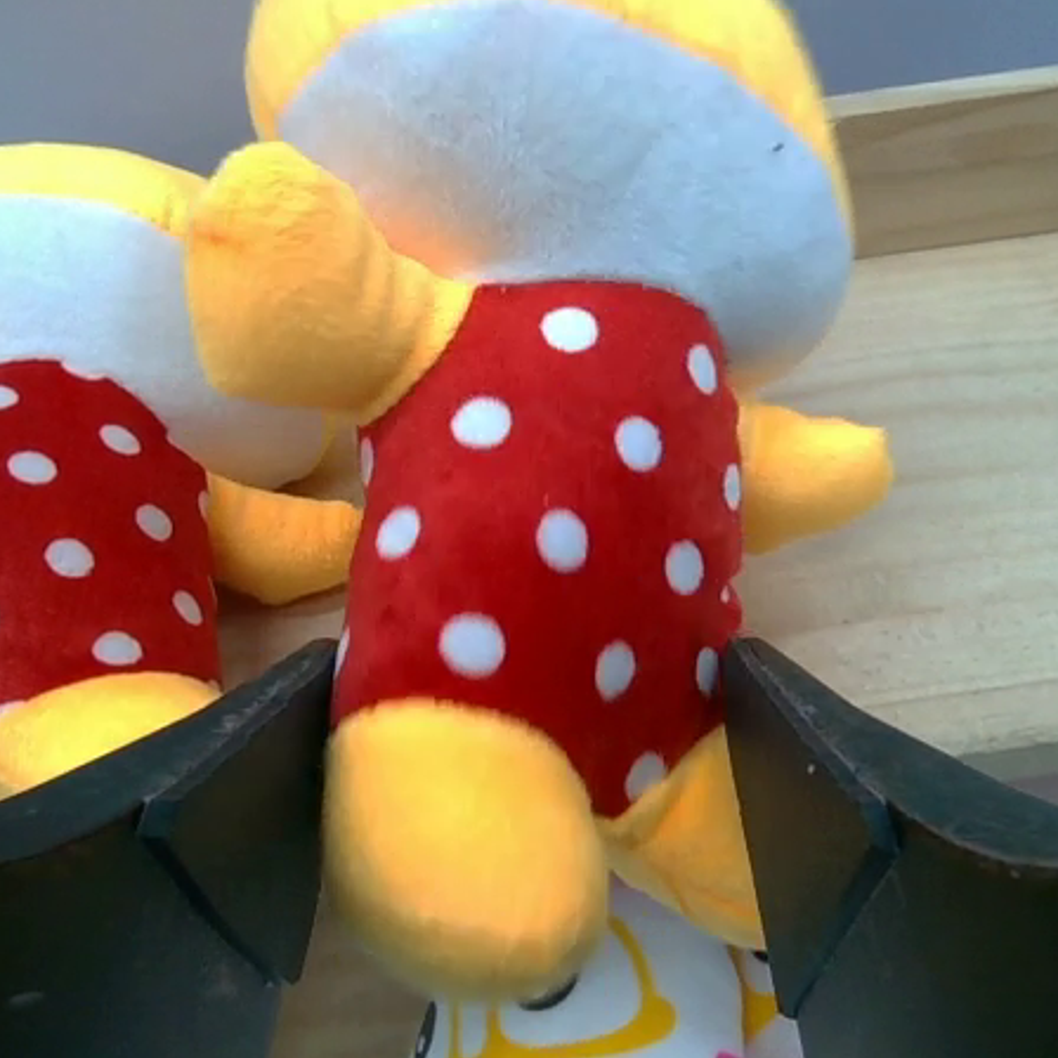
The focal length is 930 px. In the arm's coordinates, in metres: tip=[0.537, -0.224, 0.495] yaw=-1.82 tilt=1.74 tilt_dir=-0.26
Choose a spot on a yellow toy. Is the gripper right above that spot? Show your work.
Yellow toy: at (537, 220)
Going straight down, the gripper lands at: (537, 652)
Error right in the image ≈ 0.006 m
Error up in the image ≈ 0.032 m
Image right, in the arm's axes = (cos(yaw), sin(yaw)) = (cos(-1.82), sin(-1.82)) = (-0.247, -0.969)
Image up, in the arm's axes = (-sin(yaw), cos(yaw)) = (0.969, -0.247)
Move = error right · image right + error up · image up = 0.006 · (-0.247, -0.969) + 0.032 · (0.969, -0.247) = (0.030, -0.014) m
Goal = tip + move = (0.537, -0.224) + (0.030, -0.014) = (0.567, -0.238) m
Length of the move = √(0.030² + (-0.014)²) = 0.033 m
Lined up (within 0.02 m)? 0.033 ≥ 0.02, so no
